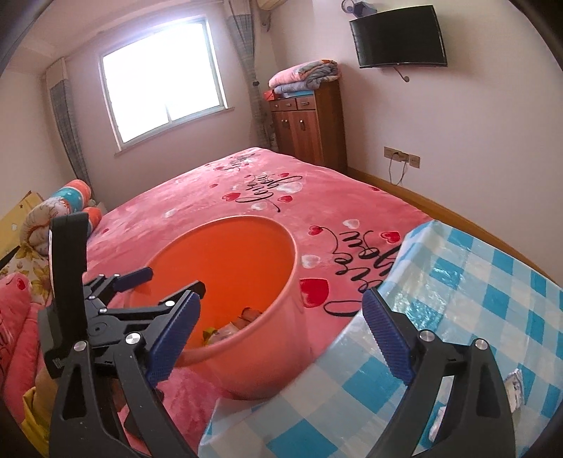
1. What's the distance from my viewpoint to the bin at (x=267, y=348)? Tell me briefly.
It's 17.6cm away.
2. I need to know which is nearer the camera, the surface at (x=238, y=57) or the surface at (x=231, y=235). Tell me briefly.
The surface at (x=231, y=235) is closest.
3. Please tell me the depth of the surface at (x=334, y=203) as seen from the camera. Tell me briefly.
I'd say 71.1cm.
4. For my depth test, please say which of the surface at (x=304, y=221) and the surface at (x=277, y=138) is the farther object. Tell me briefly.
It's the surface at (x=277, y=138).
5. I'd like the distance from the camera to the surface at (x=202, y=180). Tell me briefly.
Its depth is about 124.4cm.
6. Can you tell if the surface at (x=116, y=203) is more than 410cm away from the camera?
no
